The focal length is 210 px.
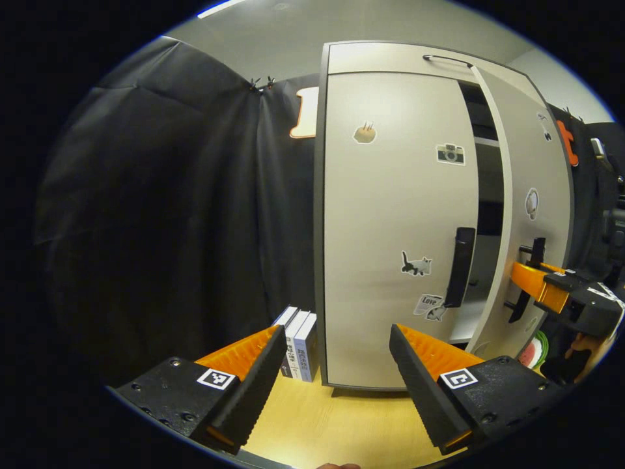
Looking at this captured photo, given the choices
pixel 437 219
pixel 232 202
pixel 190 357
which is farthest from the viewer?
pixel 232 202

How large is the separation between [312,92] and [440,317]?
1.044 meters

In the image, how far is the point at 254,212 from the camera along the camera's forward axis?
88.0 centimetres

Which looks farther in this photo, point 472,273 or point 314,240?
point 472,273

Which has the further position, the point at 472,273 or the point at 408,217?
the point at 472,273

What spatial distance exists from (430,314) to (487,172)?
1.705 ft

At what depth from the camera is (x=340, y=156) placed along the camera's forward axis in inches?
12.24

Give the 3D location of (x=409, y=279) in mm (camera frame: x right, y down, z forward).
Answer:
(156, 83, 305)

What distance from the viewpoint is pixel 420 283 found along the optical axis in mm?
300

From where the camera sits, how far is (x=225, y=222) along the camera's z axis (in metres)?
0.707

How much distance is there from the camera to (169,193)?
1.502ft

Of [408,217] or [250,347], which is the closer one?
[250,347]

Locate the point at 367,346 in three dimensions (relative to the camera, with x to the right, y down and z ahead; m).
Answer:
(0.104, 0.258, 0.353)

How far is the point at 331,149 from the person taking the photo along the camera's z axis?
0.314m

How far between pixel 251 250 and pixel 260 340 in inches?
30.70

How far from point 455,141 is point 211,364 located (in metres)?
0.408

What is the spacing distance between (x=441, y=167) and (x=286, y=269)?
77.0 cm

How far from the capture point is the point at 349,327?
14.00 inches

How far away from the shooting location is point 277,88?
797 millimetres

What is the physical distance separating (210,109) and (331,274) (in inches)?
28.10

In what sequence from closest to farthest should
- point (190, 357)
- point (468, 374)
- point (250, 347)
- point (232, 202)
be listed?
1. point (468, 374)
2. point (250, 347)
3. point (190, 357)
4. point (232, 202)

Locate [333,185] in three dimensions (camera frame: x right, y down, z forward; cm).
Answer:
(3.2, -8.8, 32.2)

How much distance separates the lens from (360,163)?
0.303m
